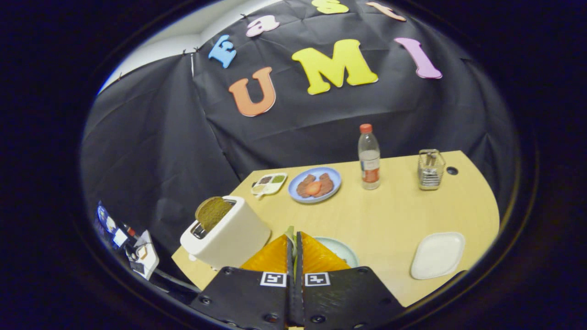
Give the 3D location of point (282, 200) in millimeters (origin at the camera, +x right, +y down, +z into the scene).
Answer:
(-60, 146, 548)

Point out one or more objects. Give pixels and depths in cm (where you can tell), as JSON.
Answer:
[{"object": "bare white tray", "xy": [438, 255]}, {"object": "small divided sauce dish", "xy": [269, 183], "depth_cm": 67.7}, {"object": "clear bottle", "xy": [369, 158]}, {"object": "wooden table", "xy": [389, 215], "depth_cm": 32.4}, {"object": "blue plate", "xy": [315, 184], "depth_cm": 53.5}, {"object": "wire holder", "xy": [431, 170]}]

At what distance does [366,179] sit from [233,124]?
86.2 cm

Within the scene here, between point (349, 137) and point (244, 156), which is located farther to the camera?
point (244, 156)

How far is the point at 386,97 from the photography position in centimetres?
53.0

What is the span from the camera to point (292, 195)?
51.6cm

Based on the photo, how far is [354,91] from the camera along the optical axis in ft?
1.905

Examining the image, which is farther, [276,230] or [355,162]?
[355,162]

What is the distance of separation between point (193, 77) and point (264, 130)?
881mm

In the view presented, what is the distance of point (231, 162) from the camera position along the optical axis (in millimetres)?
1031

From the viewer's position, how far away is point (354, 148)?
73.6 cm

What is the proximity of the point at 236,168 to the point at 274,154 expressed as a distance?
363mm

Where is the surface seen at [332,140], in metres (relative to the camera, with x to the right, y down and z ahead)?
(0.184, -0.162, 0.758)

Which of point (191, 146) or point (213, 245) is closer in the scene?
point (213, 245)

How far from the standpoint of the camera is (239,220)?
0.977 feet

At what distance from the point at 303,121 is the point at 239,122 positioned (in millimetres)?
425

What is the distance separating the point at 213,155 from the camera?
944 millimetres

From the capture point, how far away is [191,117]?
2.632 feet
